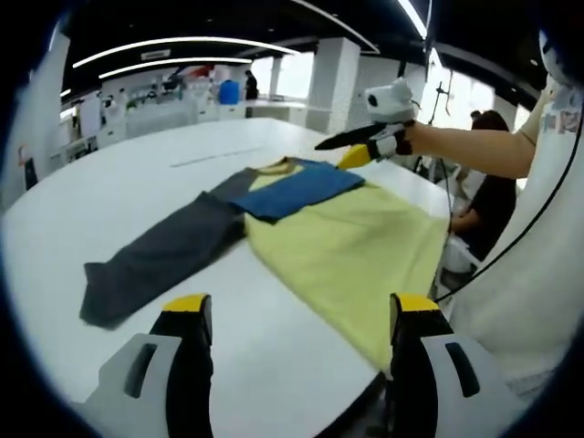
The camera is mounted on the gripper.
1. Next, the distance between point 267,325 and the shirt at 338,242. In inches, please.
about 6.1 inches
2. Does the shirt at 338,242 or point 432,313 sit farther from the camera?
the shirt at 338,242
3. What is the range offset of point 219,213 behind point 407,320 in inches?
about 8.5 inches
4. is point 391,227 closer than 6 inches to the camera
no
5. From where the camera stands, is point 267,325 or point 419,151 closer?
point 267,325
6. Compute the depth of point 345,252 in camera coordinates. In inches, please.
about 10.3 inches
